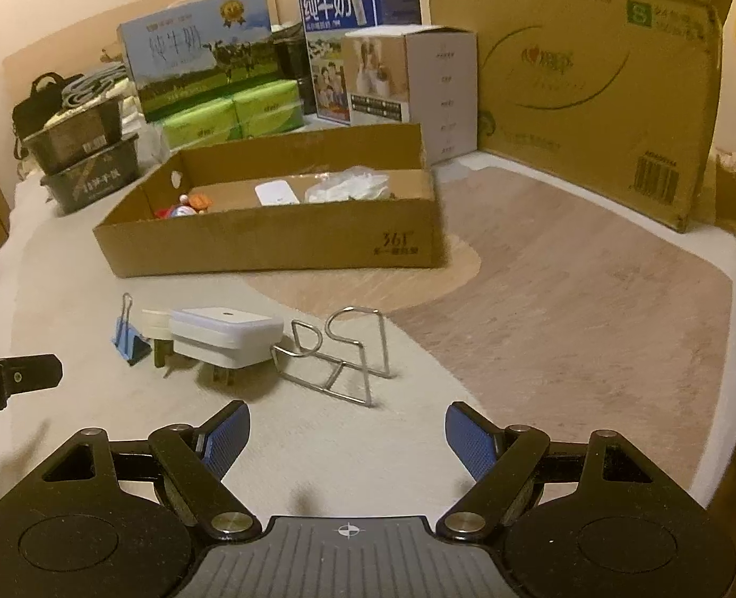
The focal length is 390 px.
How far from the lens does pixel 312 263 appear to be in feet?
1.102

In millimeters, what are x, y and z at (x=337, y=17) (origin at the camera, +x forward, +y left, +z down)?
(530, 43, -461)

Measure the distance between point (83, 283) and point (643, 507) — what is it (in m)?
0.493

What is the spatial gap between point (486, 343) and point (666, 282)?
20.2cm

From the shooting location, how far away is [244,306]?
31.3cm

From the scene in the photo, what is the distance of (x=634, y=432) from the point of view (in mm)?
195

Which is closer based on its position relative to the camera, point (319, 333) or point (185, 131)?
point (319, 333)

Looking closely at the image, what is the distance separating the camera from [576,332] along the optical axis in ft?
0.862

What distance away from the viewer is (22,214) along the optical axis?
0.627 m

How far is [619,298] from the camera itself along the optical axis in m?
0.285

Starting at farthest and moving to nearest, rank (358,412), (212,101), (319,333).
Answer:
(212,101) → (319,333) → (358,412)

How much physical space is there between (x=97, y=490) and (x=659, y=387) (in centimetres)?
29.9

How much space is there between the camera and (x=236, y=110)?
59.4 centimetres

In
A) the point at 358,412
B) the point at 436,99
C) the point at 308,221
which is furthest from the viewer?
the point at 436,99

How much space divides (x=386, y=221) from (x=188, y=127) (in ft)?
1.470

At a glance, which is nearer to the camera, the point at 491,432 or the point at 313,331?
the point at 491,432

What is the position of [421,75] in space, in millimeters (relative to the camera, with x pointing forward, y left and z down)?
(416, -66, -266)

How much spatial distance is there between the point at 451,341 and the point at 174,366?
0.202 meters

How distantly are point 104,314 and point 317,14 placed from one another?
589mm

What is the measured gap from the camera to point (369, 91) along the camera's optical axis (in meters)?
0.470

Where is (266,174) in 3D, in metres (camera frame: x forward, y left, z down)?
(0.501, 0.133, -0.166)

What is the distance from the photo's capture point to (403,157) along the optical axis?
0.472m

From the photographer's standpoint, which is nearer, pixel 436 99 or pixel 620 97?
pixel 620 97
